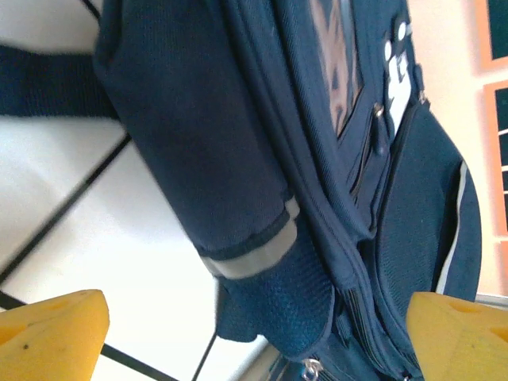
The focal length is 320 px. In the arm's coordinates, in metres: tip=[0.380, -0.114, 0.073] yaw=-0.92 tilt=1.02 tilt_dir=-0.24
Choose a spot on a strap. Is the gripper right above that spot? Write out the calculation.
Strap: pixel (41, 85)
Going straight down, the gripper lands at: (137, 281)
Gap right in the image: about -0.042 m
Gap up in the image: about 0.072 m
Image right, in the arm's axes = (cos(yaw), sin(yaw)) = (cos(-0.92), sin(-0.92)) = (0.606, -0.796)
Image up, in the arm's axes = (-sin(yaw), cos(yaw)) = (0.796, 0.606)
Move = gap right * image right + gap up * image up = -0.042 * (0.606, -0.796) + 0.072 * (0.796, 0.606) = (0.032, 0.077) m
Goal = tip + move = (0.380, -0.114) + (0.032, 0.077) = (0.412, -0.037) m
Length of the move = sqrt(0.032^2 + 0.077^2) = 0.083 m
Lined up (within 0.02 m)? 0.083 >= 0.02, so no
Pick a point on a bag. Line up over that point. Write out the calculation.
Bag: pixel (281, 125)
Going straight down, the gripper lands at: (137, 281)
Gap right in the image: about 0.024 m
Gap up in the image: about 0.063 m
Image right, in the arm's axes = (cos(yaw), sin(yaw)) = (cos(-0.92), sin(-0.92)) = (0.606, -0.796)
Image up, in the arm's axes = (-sin(yaw), cos(yaw)) = (0.796, 0.606)
Move = gap right * image right + gap up * image up = 0.024 * (0.606, -0.796) + 0.063 * (0.796, 0.606) = (0.065, 0.019) m
Goal = tip + move = (0.380, -0.114) + (0.065, 0.019) = (0.445, -0.095) m
Length of the move = sqrt(0.065^2 + 0.019^2) = 0.068 m
Lined up to begin with (within 0.02 m)? 0.068 >= 0.02, so no
